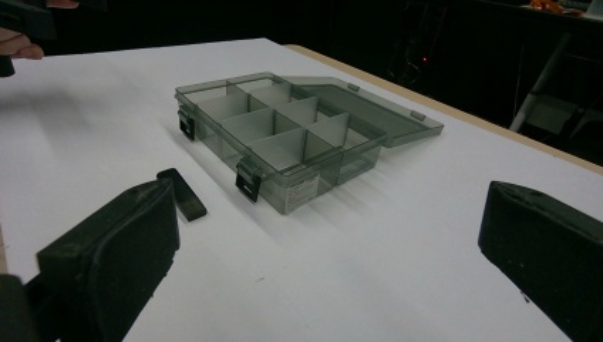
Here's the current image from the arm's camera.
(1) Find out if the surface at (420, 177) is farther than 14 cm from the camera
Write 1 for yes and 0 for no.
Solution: 1
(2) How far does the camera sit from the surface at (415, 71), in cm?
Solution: 173.4 cm
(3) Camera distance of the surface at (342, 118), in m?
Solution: 0.321 m
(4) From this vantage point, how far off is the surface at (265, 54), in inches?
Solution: 24.0 in
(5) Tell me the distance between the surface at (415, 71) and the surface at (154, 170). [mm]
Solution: 1736 mm
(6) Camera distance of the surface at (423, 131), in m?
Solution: 0.377 m
